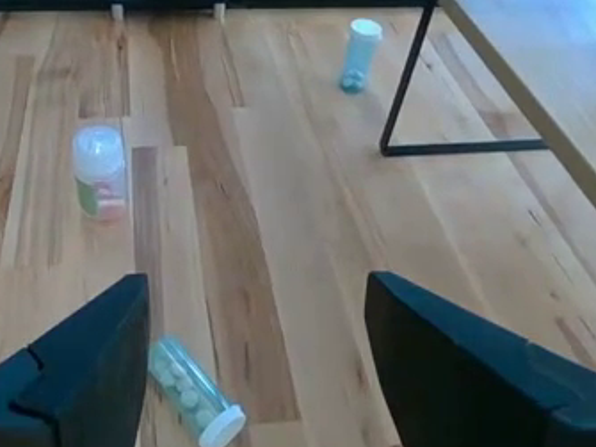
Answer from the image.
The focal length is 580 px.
From the camera, how far is the surface at (298,392) in mm? Leave out the unit.
334
Depth of the surface at (32,145) from the viewer in mm? Leave out the unit.
425
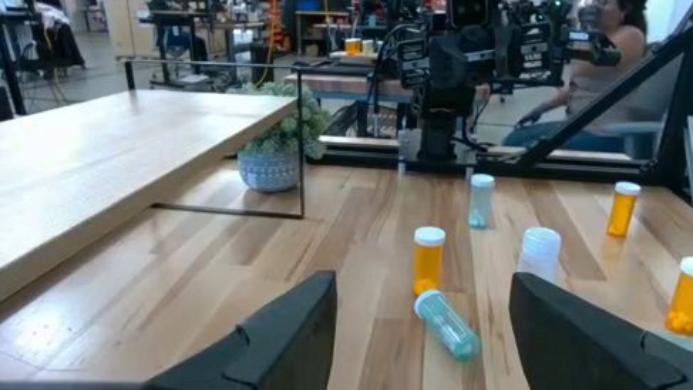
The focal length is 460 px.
From the camera, how far is the surface at (94,356) in mm? Leave out the unit.
349
Depth of the surface at (84,78) from the viewer in mm? Leave out the unit.
4248
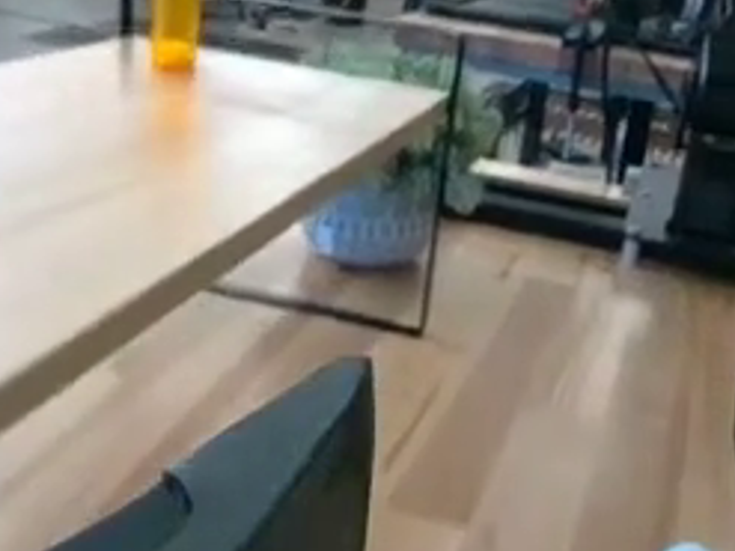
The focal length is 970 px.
From the camera, how far is the surface at (141,257) in mm? Leave out the unit.
284
Depth of the surface at (307,451) from the viewer in mm? Leave out the unit.
81
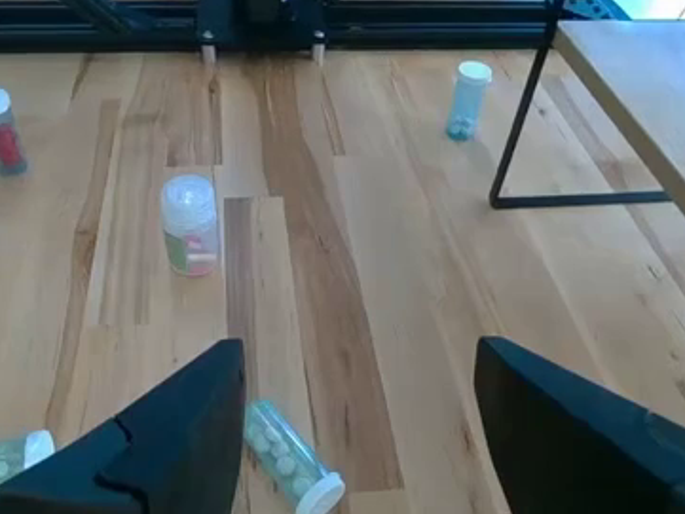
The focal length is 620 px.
From the camera, how far is the surface at (131,289) in mm? Leave out the unit.
386
Depth of the surface at (289,209) from the viewer in mm? Leave out the unit.
450
